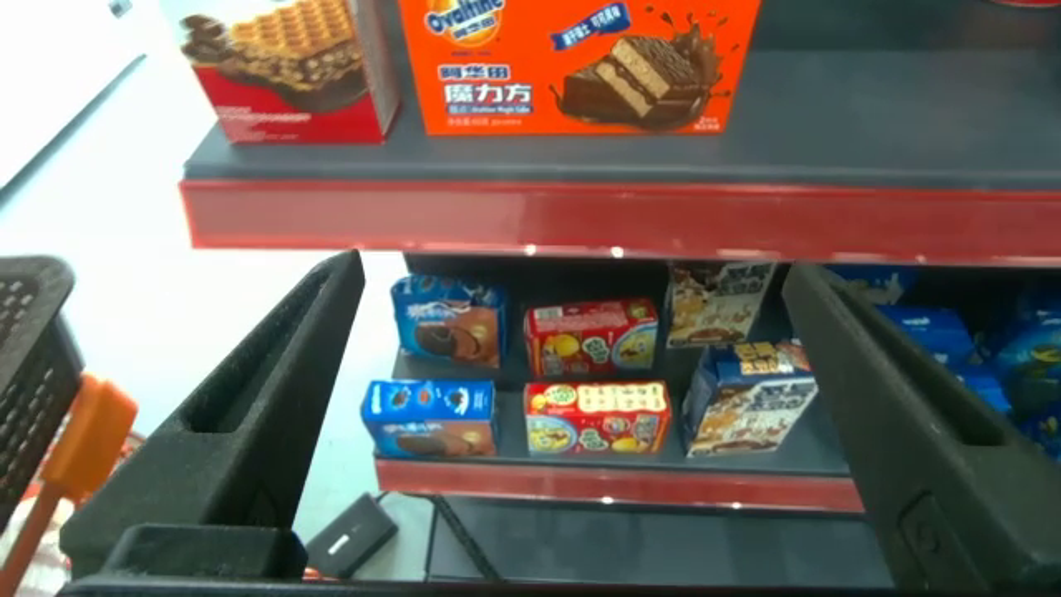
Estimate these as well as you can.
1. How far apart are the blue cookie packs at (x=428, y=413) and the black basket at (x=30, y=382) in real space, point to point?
About 12.2 in.
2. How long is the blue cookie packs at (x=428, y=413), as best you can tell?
About 5.2 in.
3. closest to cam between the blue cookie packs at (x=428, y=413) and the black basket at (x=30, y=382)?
The black basket.
